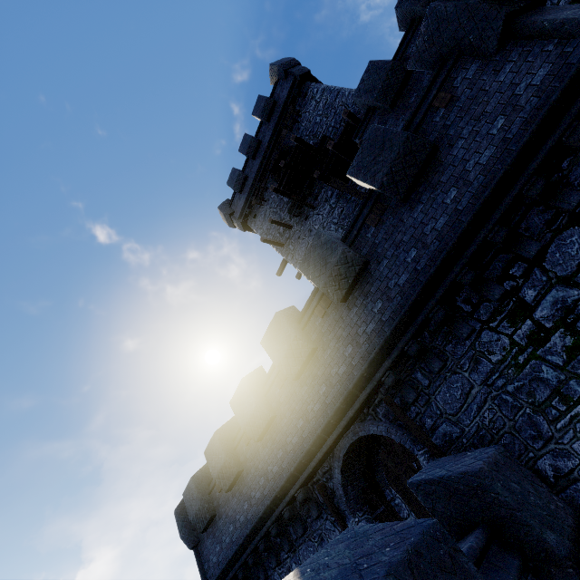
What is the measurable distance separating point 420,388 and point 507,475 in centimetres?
247

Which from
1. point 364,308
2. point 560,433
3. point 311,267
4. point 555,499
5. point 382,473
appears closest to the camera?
point 555,499

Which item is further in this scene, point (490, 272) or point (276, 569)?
point (276, 569)

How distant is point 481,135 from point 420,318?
4.04 meters

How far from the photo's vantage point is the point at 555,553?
370 cm

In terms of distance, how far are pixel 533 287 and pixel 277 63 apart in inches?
797

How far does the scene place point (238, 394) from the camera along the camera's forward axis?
35.0 feet

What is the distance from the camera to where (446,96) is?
21.5 ft

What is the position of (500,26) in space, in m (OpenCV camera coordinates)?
(4.10, -5.12, 5.64)

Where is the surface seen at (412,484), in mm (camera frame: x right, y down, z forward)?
(2135, 3380, 5043)

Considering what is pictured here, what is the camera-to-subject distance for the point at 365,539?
132 inches

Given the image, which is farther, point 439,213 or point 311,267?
point 311,267

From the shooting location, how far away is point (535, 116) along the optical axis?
5.41 meters

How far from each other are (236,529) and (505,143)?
14.4 m

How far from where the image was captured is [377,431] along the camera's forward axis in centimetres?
756

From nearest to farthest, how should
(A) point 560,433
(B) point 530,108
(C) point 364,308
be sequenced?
1. (A) point 560,433
2. (B) point 530,108
3. (C) point 364,308

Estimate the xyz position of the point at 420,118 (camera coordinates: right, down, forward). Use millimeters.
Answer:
(3115, -4113, 6945)

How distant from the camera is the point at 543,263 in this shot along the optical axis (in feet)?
18.1

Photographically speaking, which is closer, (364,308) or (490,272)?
(490,272)

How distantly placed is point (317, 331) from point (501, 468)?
5162mm

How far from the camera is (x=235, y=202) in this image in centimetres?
2194

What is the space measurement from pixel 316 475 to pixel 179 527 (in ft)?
28.9

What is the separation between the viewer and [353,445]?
835 centimetres
